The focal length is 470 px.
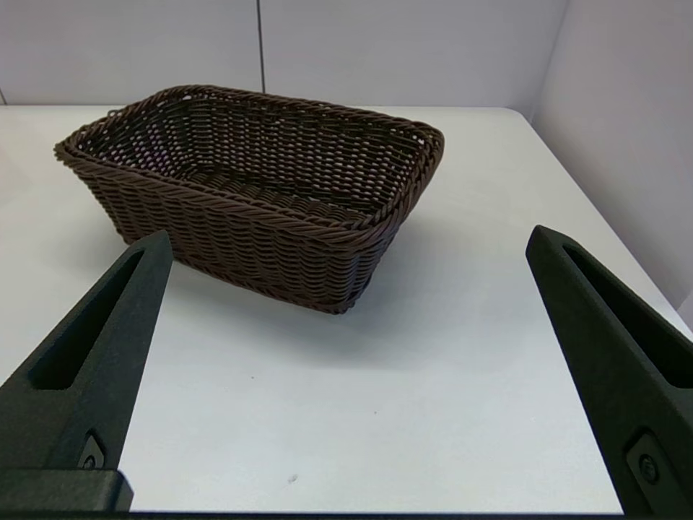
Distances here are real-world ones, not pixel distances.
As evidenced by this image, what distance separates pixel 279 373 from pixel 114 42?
57.5 cm

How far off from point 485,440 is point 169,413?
7.70 inches

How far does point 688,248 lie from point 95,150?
535mm

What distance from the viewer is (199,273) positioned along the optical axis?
0.389m

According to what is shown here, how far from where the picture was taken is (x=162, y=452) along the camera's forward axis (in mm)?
252

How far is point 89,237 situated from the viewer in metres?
0.409

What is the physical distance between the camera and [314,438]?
27.6cm

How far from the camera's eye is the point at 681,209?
1.511 ft

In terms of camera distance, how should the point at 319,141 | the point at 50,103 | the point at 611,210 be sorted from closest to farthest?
the point at 319,141, the point at 611,210, the point at 50,103

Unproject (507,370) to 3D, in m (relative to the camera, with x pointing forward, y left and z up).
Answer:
(0.342, -0.112, -0.078)

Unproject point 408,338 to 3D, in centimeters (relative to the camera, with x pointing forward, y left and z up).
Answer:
(35.6, -4.4, -5.8)

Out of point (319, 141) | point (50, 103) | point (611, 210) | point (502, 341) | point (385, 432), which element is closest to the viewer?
point (385, 432)

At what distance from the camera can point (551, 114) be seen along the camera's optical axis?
69.5cm

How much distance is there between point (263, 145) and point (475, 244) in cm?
23.5

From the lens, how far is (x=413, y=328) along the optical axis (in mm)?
365

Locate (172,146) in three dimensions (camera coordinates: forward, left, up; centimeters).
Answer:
(48.2, 18.6, 12.3)

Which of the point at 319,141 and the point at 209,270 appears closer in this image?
the point at 209,270

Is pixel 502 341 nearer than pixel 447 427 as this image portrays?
No

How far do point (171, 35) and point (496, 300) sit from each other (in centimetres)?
55.4

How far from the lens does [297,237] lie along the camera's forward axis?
1.012 feet

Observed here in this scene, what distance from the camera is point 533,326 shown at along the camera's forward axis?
38.2 cm

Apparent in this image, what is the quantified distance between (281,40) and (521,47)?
336 mm

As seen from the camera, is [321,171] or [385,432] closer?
[385,432]
